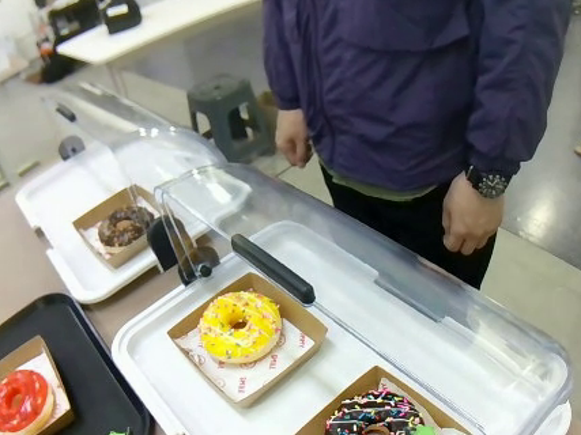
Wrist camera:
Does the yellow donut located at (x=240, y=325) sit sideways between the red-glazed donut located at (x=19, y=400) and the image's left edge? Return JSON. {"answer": "no"}
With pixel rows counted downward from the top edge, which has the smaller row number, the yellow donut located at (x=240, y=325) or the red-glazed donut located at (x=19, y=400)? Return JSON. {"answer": "the yellow donut"}
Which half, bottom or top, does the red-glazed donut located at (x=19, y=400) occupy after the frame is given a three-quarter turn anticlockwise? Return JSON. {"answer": "top"}
